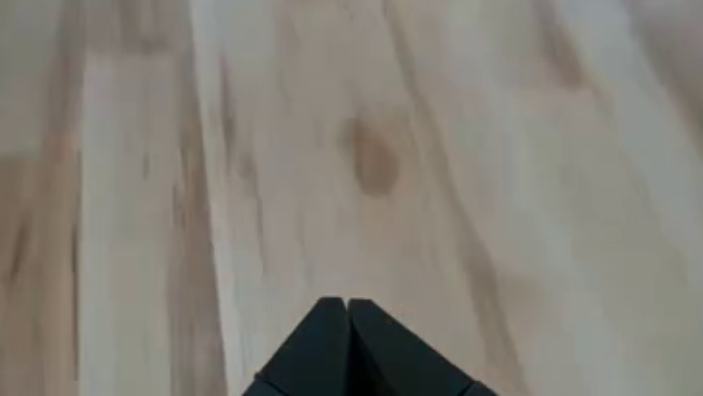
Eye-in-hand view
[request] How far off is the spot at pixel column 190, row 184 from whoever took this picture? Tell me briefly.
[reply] Estimated at 0.222m.
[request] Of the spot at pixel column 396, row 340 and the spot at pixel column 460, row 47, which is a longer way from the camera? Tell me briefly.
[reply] The spot at pixel column 460, row 47.
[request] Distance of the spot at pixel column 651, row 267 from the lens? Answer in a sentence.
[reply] It's roughly 0.252m from the lens.
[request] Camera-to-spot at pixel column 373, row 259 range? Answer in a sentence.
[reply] The camera is 0.223m from the spot at pixel column 373, row 259.
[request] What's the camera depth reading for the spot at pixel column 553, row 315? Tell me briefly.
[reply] 0.229m.
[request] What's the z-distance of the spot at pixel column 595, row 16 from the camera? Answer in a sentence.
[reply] The spot at pixel column 595, row 16 sits about 0.337m away.
